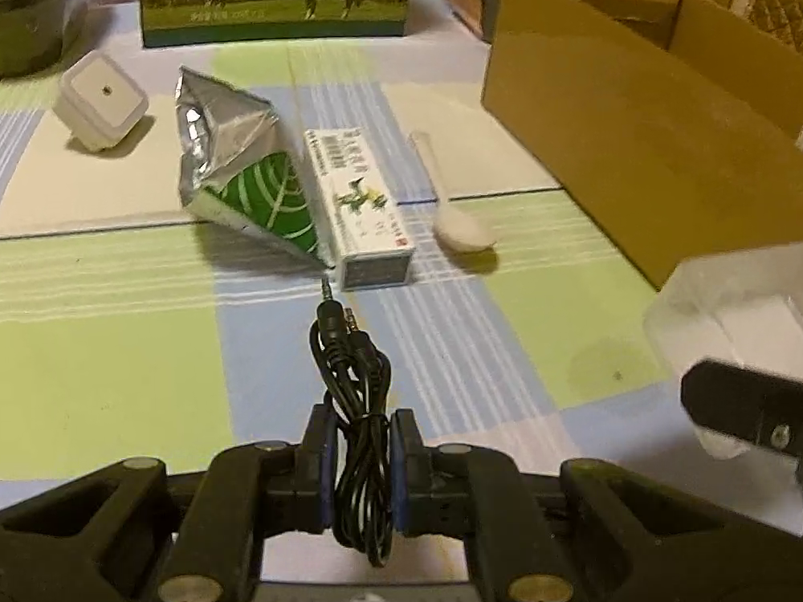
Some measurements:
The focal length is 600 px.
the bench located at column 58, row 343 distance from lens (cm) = 26.8
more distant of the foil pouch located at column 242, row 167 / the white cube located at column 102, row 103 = white cube
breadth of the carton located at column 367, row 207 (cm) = 3.9
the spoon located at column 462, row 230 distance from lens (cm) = 34.6
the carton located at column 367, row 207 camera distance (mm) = 329
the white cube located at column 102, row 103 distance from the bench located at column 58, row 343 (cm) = 19.2
